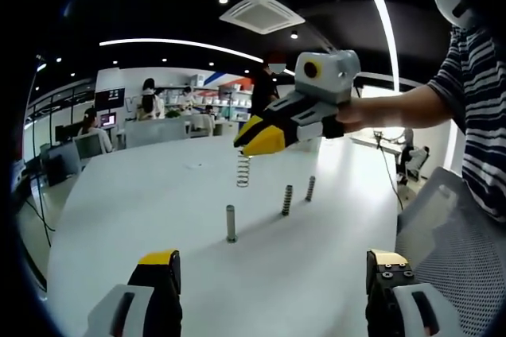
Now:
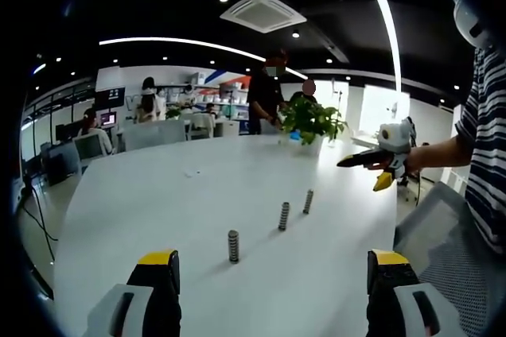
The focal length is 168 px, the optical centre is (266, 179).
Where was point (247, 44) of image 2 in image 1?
[246, 46]
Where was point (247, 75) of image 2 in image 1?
[245, 77]
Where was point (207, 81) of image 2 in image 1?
[206, 83]
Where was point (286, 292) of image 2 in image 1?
[292, 274]
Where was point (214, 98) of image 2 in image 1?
[213, 100]
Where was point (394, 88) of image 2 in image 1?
[392, 88]
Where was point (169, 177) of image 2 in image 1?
[170, 170]
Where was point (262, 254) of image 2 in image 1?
[265, 237]
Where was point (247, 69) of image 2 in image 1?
[246, 71]
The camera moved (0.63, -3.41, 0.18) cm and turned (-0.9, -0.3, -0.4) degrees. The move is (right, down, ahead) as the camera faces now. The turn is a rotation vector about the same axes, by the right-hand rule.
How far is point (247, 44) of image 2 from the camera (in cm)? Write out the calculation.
In image 1: (246, 46)
Lens distortion: too large to triangulate
Depth by eye ≈ 308.3 cm
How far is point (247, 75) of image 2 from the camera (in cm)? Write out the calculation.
In image 1: (245, 77)
Lens distortion: too large to triangulate
Depth by eye ≈ 451.5 cm
